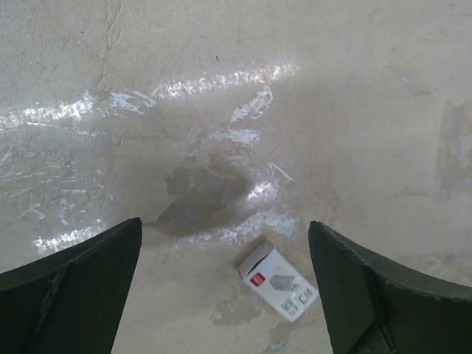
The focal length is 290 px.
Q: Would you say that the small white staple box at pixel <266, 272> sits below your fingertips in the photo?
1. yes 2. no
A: 1
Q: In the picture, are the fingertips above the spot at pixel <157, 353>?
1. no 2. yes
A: 2
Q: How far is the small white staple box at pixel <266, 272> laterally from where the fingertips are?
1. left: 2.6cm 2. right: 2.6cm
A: 2
